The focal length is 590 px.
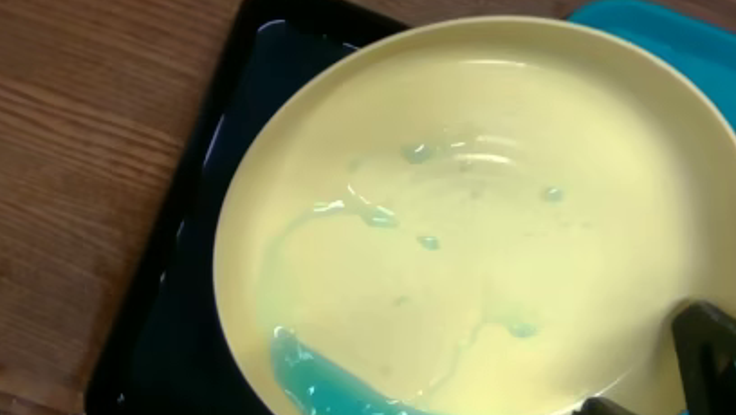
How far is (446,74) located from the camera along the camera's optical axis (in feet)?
0.650

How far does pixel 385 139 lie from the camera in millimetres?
205

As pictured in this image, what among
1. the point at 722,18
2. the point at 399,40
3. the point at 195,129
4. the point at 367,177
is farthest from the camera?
the point at 722,18

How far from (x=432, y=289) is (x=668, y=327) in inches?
3.47

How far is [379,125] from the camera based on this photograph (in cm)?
20.3

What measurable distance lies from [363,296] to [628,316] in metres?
0.100

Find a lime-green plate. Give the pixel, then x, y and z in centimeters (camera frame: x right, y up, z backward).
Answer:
(484, 233), at (4.1, -1.0, -22.1)

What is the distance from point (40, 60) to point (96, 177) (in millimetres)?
82

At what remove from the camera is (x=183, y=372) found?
327 mm

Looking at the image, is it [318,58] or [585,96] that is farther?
[318,58]

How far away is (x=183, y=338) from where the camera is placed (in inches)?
12.96

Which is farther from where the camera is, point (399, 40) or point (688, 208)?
point (688, 208)

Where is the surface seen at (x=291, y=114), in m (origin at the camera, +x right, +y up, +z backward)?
(-0.026, 0.031, -0.194)

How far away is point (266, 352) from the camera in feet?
0.723

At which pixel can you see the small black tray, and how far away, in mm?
[233, 127], 349 mm

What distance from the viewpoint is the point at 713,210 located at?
215 millimetres

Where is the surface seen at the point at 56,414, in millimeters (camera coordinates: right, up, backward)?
(-179, -119, -313)

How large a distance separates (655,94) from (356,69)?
0.315 ft

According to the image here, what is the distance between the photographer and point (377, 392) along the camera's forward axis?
235 millimetres
